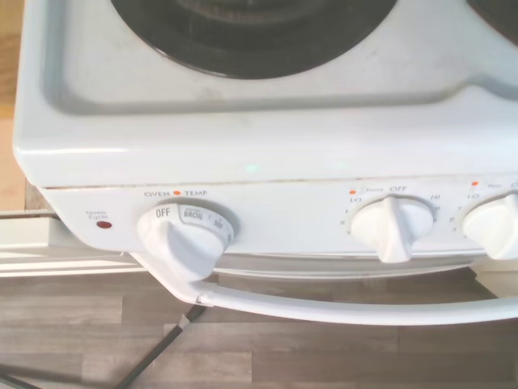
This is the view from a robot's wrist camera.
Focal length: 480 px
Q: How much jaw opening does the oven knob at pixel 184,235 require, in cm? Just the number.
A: 5.7
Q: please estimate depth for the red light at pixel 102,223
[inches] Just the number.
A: 12.6
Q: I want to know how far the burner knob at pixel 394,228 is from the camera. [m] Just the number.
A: 0.287
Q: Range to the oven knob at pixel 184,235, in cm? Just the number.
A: 30.0
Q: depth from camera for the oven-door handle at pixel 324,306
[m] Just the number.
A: 0.391
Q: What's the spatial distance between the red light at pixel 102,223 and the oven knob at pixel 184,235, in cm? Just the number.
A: 6.1
